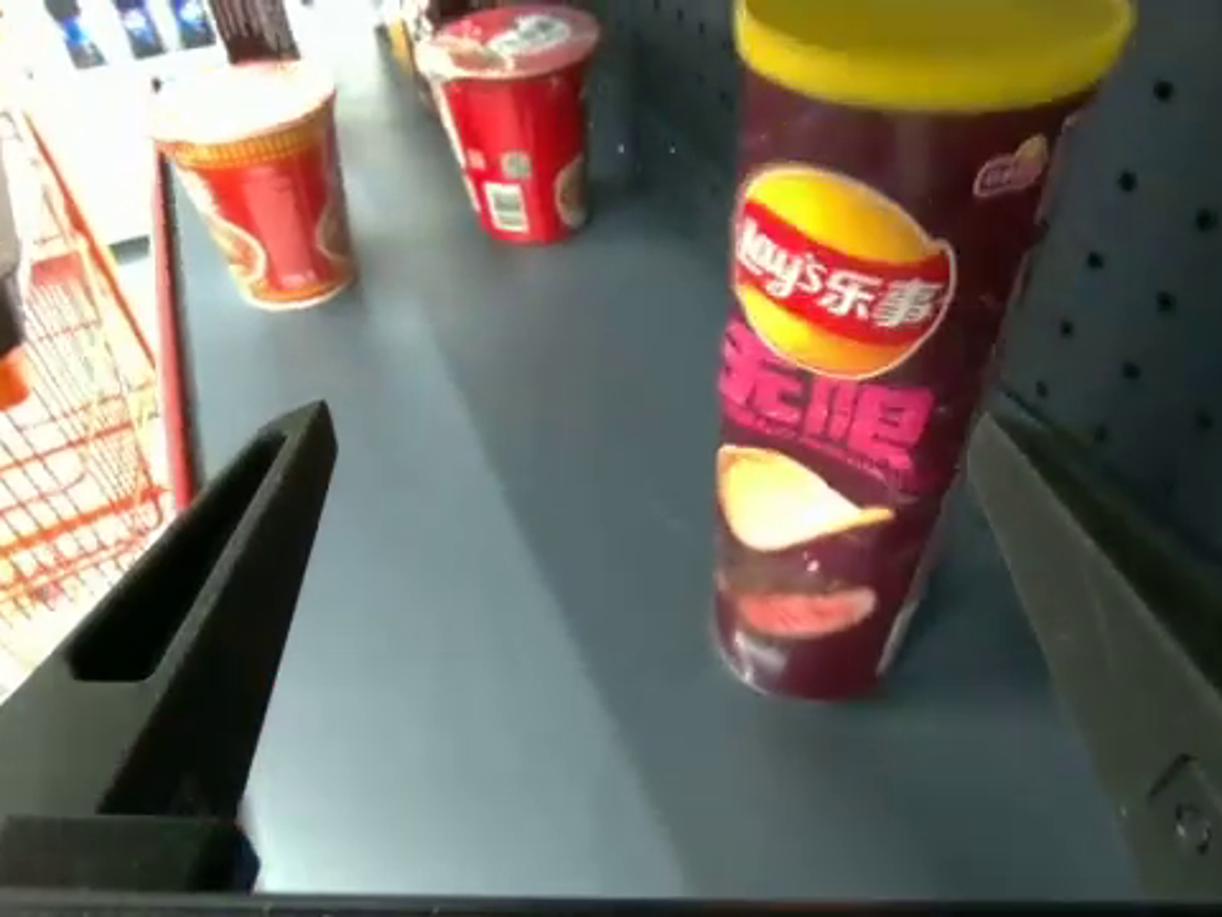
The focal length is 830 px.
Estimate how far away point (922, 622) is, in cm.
30.7
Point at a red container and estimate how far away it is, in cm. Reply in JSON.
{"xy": [243, 131], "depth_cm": 39.3}
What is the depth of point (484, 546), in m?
0.351
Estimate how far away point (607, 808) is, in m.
0.268
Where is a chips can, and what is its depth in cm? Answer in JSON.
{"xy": [912, 98], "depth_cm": 14.0}
